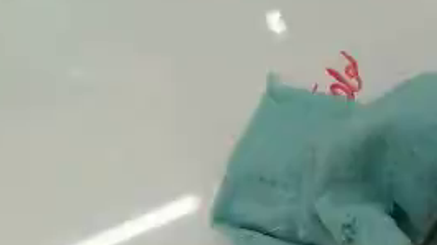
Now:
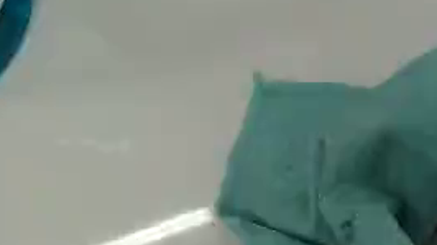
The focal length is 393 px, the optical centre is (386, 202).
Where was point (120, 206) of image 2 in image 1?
[66, 71]
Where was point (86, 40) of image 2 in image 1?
out of view
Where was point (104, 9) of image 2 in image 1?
out of view
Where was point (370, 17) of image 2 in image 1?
out of view
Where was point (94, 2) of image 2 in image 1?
out of view
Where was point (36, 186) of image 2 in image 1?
out of view
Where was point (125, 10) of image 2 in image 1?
out of view
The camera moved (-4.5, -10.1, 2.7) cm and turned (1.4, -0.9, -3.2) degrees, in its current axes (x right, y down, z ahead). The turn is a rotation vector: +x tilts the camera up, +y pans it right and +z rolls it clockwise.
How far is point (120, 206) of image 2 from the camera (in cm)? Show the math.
Match in image 1: (66, 71)
Lens distortion: too large to triangulate
Depth by eye ≈ 25.3 cm
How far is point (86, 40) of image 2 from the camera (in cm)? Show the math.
Match in image 1: out of view, so can't triangulate
Depth by eye ≈ 28.8 cm
